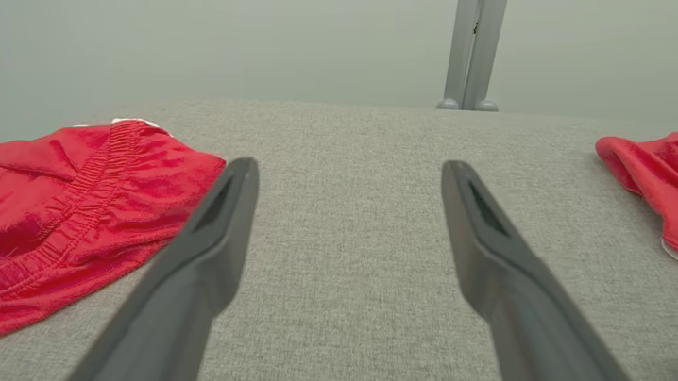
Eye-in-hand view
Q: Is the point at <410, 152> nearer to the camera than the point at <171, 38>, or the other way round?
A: the point at <410, 152>
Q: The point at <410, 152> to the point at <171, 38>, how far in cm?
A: about 52.0 centimetres
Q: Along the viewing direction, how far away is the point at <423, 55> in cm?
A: about 73.0 centimetres
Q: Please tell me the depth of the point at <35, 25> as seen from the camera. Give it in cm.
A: about 70.1 centimetres
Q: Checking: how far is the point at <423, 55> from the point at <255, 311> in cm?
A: about 59.2 centimetres
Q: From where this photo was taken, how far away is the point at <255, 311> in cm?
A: about 24.1 centimetres
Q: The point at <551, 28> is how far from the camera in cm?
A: about 70.0 centimetres
